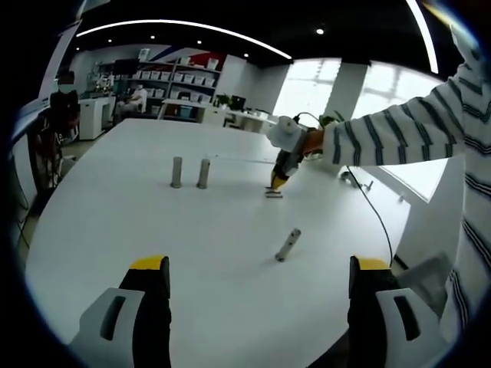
How far does the surface at x=326, y=245 lie from the point of view of this shot?
a) 0.152 m b) 0.216 m c) 0.433 m d) 0.306 m
-> d) 0.306 m
Need the closer of the surface at x=150, y=159 and the surface at x=384, y=206 to the camera.
a) the surface at x=150, y=159 b) the surface at x=384, y=206
-> a) the surface at x=150, y=159
Need depth of the surface at x=291, y=154 from the camera.
a) 0.649 m b) 0.384 m
-> b) 0.384 m
Estimate the true distance between the surface at x=384, y=206 and the surface at x=291, y=154.
a) 0.765 m b) 0.418 m
-> a) 0.765 m
How far is the surface at x=326, y=245 to the surface at x=150, y=159?
a) 4.198 m b) 2.064 m c) 0.499 m d) 1.015 m
-> c) 0.499 m
Between the surface at x=281, y=202 and the surface at x=322, y=273, what's closest to the camera?
a) the surface at x=322, y=273 b) the surface at x=281, y=202
-> a) the surface at x=322, y=273
Work out how far the surface at x=377, y=177 is from the camera's viewpoint.
a) 3.884 m b) 1.898 m
-> b) 1.898 m
